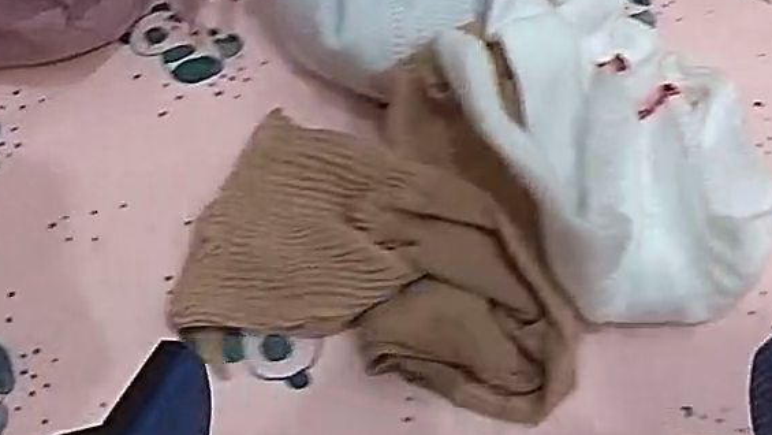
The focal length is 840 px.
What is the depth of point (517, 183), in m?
0.19
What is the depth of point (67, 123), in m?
0.21
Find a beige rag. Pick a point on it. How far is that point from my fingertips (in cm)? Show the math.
Where the fingertips would meet: at (481, 342), depth ≈ 13.1 cm
Beige rag: at (323, 235), depth ≈ 19.3 cm
Forward = object depth - fingertip depth = 19.3 - 13.1 = 6.2 cm
Right of the fingertips ≈ -3.7 cm
Down from the fingertips ≈ -0.8 cm
Total distance = sqrt(forward^2 + right^2 + down^2) = sqrt(6.2^2 + (-3.7)^2 + (-0.8)^2) = 7.3 cm
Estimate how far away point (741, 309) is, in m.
0.21
